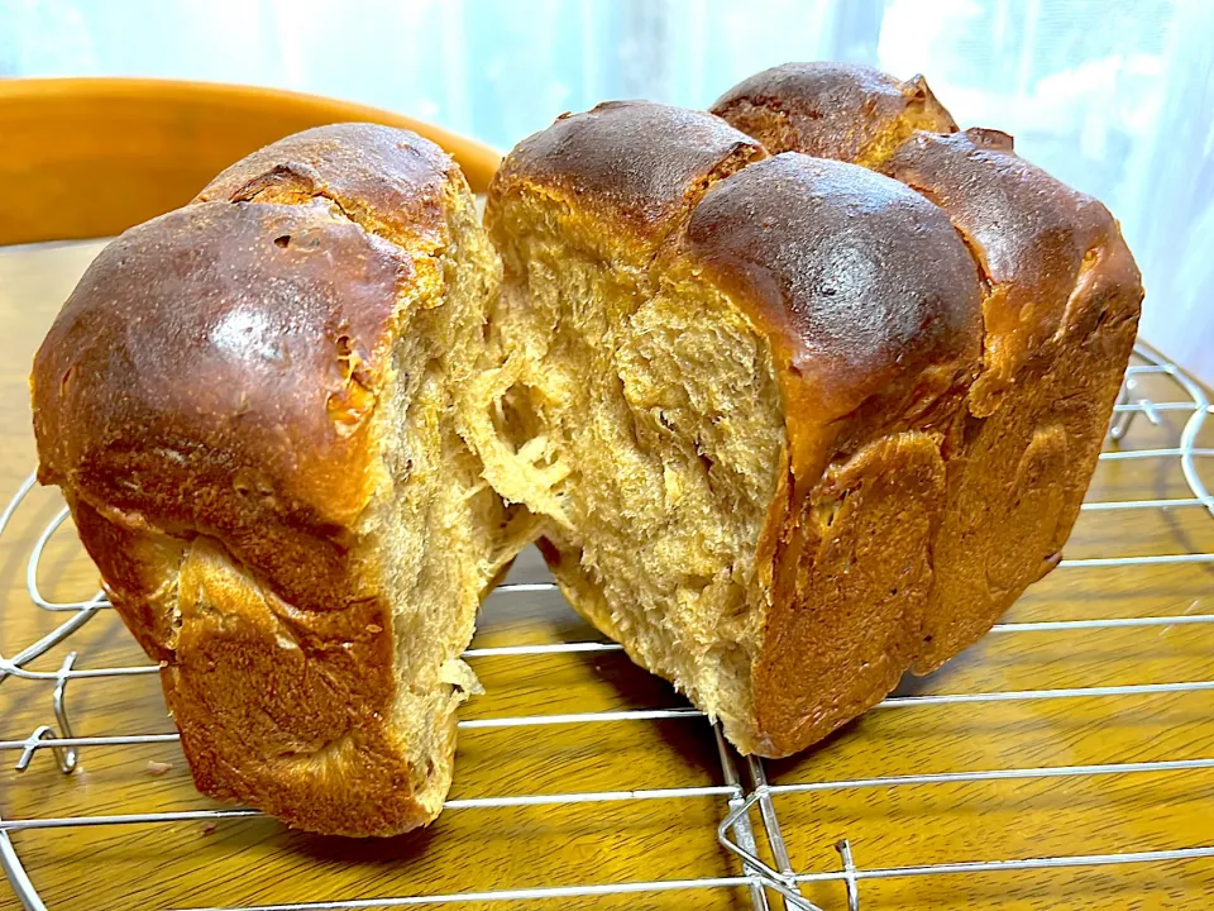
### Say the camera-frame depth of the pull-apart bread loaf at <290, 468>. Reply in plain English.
The pull-apart bread loaf at <290, 468> lies at roughly 26.8 cm from the camera.

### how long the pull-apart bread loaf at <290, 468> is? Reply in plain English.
End to end, the pull-apart bread loaf at <290, 468> spans about 12.2 cm.

